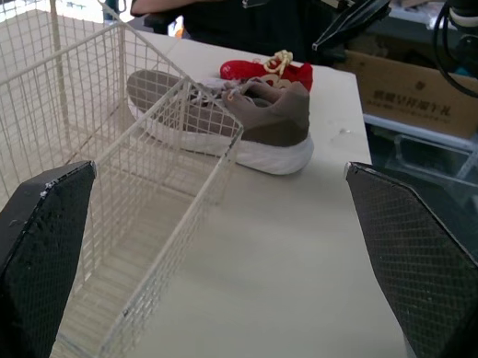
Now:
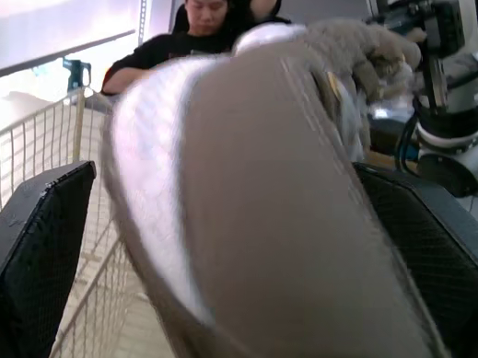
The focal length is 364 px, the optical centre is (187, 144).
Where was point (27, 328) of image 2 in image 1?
on the gripper
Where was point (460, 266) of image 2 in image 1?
on the gripper
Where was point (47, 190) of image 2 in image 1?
on the gripper
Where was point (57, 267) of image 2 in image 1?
on the gripper
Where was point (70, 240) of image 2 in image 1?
on the gripper
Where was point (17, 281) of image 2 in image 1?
on the gripper
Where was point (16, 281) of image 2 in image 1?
on the gripper
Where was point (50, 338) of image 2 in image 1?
on the gripper
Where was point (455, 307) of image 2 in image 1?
on the gripper
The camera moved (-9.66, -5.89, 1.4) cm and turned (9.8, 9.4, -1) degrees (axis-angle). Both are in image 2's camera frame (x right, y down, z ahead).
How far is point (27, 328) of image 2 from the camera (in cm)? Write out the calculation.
Same point in image 1: it moves with the camera, so can't triangulate
Depth by eye ≈ 6.4 cm
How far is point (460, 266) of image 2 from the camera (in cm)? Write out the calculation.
Same point in image 1: it moves with the camera, so can't triangulate
Depth by eye ≈ 6.0 cm
